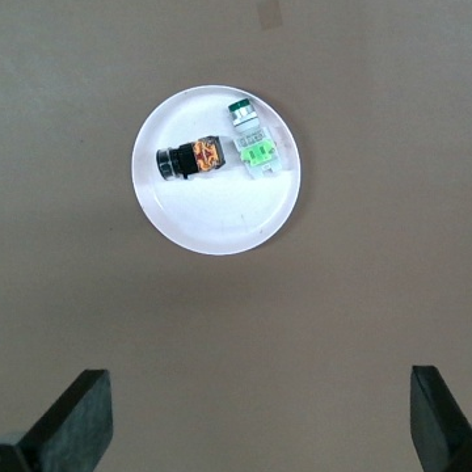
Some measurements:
Q: Distance of the plate at pixel (x=218, y=213) from the lens?
A: 57.1 cm
Q: check: width of the plate at pixel (x=218, y=213) < 30 cm? (yes/no)
A: Yes
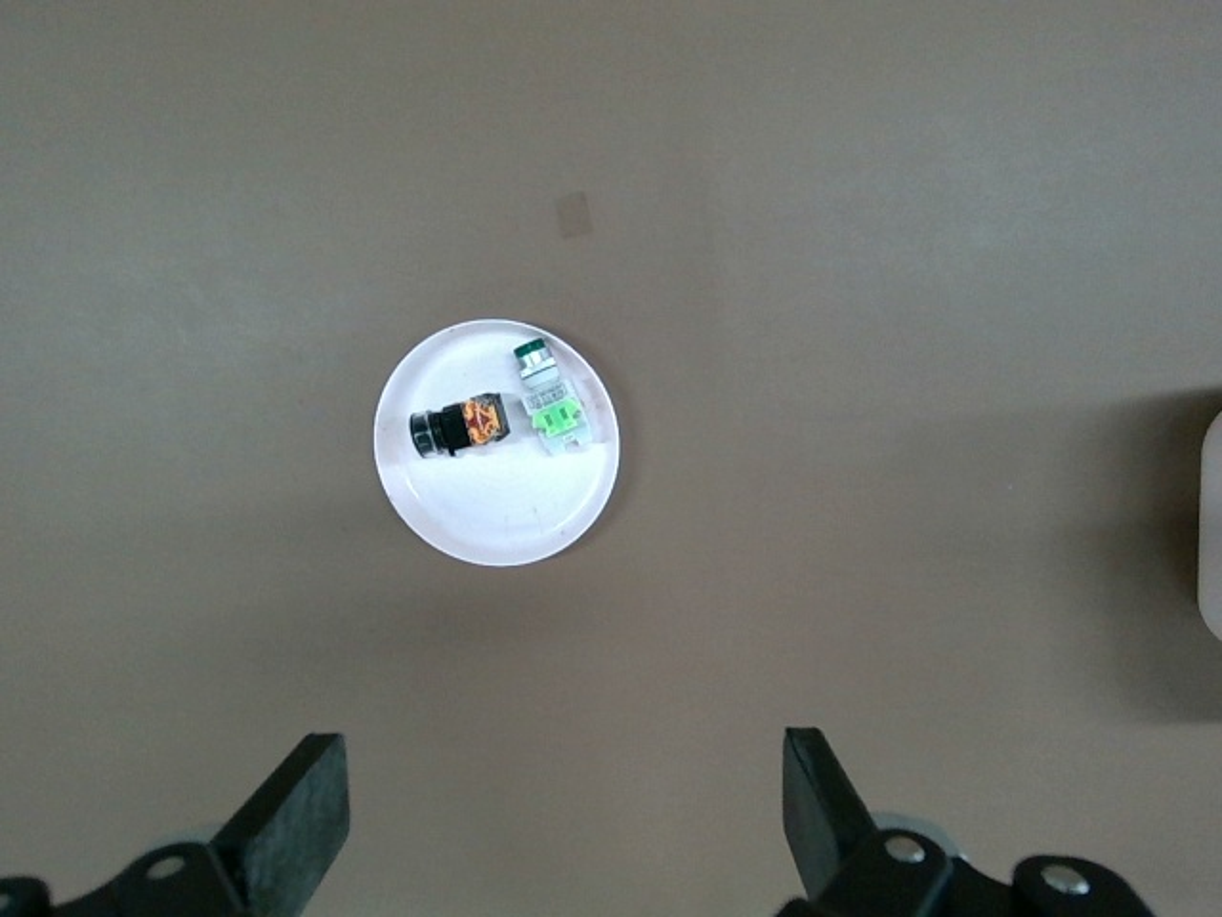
Q: Distance of the plate at pixel (x=499, y=505) from the lens?
A: 57.2 cm
